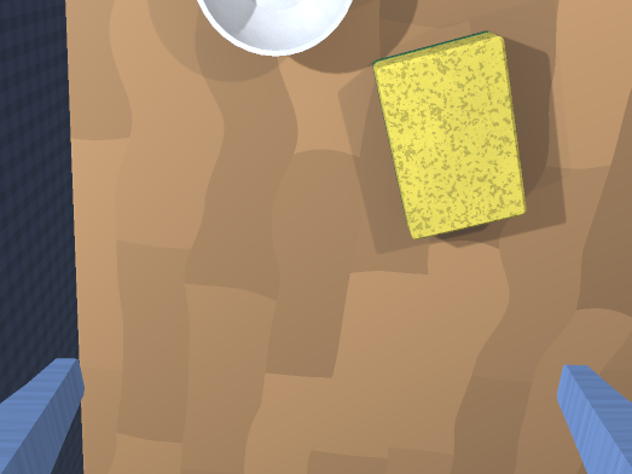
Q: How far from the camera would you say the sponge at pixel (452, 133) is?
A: 382 millimeters
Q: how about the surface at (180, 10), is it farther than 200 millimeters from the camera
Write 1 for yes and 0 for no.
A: 1
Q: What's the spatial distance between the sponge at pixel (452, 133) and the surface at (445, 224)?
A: 60 millimeters
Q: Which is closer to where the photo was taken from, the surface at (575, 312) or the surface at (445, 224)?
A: the surface at (445, 224)
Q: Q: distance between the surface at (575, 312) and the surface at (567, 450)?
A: 132 millimeters
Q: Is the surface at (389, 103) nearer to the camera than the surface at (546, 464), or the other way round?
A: the surface at (389, 103)
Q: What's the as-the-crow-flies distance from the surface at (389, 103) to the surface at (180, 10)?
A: 137 millimeters
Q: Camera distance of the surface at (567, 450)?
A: 526 millimeters
